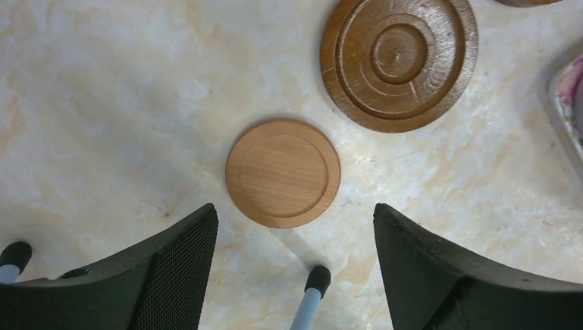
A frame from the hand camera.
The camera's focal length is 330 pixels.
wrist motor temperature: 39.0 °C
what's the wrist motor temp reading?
The wrist motor temperature reads 39.0 °C.
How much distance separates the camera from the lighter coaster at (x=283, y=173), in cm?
25.6 centimeters
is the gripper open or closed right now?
The gripper is open.
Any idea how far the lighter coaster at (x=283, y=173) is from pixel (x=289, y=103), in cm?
5.4 centimeters
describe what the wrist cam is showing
Two black gripper fingers are spread over a pale marbled surface with round brown wooden discs, a partly visible container at the right edge, and blue-grey rods with black tips at the bottom.
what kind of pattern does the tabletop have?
It has a mottled, marble-like pattern in cream, tan and grey.
